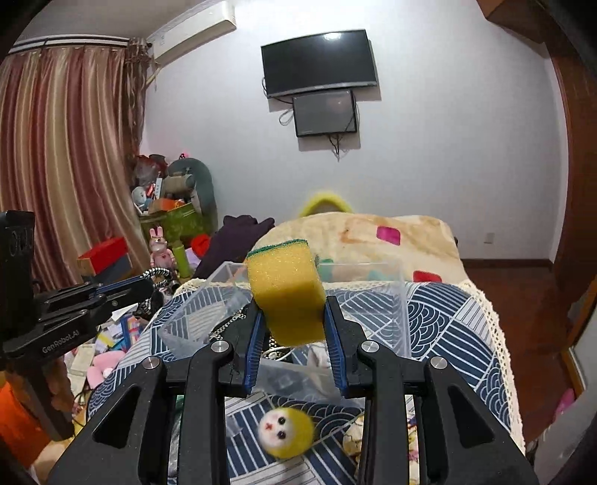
Query: Which one is less deep in the scene, the spot at pixel (462, 215) or the spot at pixel (196, 310)?
Result: The spot at pixel (196, 310).
Query: Which one is less deep in the scene, the spot at pixel (310, 173) or the spot at pixel (385, 97)?
Result: The spot at pixel (385, 97).
Query: Which one is less deep in the scene, the spot at pixel (367, 135) or the spot at pixel (230, 374)?
Result: The spot at pixel (230, 374).
